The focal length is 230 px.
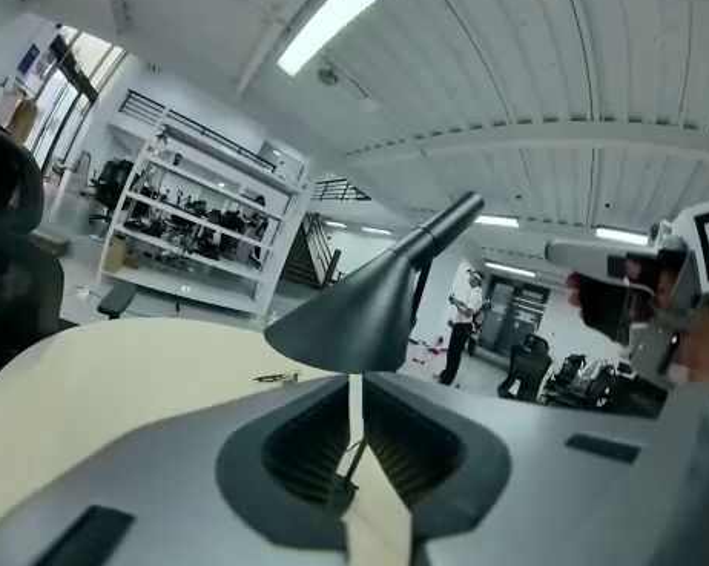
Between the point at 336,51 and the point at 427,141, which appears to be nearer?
the point at 336,51

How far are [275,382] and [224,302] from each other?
2618mm

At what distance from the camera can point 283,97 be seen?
2.467 meters

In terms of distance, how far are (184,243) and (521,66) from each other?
3.676m

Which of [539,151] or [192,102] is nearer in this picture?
[539,151]

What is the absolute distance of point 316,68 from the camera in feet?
5.912

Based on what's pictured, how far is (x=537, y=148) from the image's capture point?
5.756ft

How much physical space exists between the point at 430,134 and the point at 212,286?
357.7 cm

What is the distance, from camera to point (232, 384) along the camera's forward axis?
53.4 cm

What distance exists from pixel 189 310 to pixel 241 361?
2466 mm

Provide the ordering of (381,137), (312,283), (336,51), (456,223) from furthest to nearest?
(312,283), (381,137), (336,51), (456,223)

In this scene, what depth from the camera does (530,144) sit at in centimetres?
155.6

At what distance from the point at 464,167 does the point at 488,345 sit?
192.76 inches

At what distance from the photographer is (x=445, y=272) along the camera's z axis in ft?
16.436

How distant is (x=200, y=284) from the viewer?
2916mm

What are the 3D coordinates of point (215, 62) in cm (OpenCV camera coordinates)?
(-178.6, -272.7, 189.8)

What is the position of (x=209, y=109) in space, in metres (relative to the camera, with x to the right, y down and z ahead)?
(-4.570, -5.270, 5.349)

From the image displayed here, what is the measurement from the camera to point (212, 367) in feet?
1.829

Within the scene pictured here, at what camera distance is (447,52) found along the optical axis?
3.972 ft

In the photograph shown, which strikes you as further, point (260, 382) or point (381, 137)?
point (381, 137)

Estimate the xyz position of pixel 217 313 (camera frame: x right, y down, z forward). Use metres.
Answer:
(-1.770, 0.424, 2.765)

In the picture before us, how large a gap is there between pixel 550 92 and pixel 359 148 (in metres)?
2.671

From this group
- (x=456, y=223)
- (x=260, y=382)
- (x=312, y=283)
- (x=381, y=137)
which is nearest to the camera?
(x=456, y=223)
